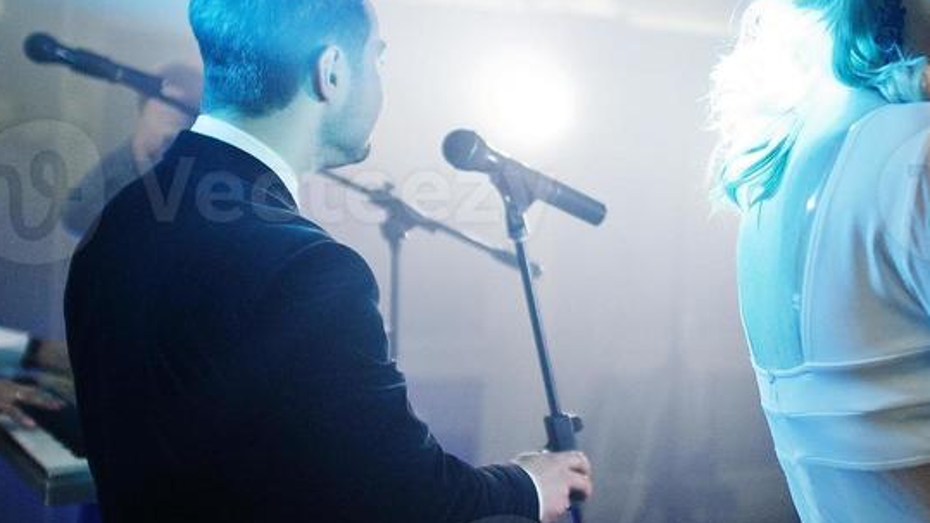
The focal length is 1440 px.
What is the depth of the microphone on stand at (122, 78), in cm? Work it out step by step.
Endpoints: (22, 42), (196, 101)
Actual span ≈ 41.5 cm
Span in the image = √((196 - 22)² + (101 - 42)²) = 184 px
Depth = focal length · actual span / span in the image = 1440 · 41.5 / 184 = 324.8 cm
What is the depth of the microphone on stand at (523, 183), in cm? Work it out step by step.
Endpoints: (443, 138), (600, 225)
Actual span ≈ 32.3 cm
Span in the image = √((600 - 443)² + (225 - 138)²) = 179 px
Depth = focal length · actual span / span in the image = 1440 · 32.3 / 179 = 259.8 cm
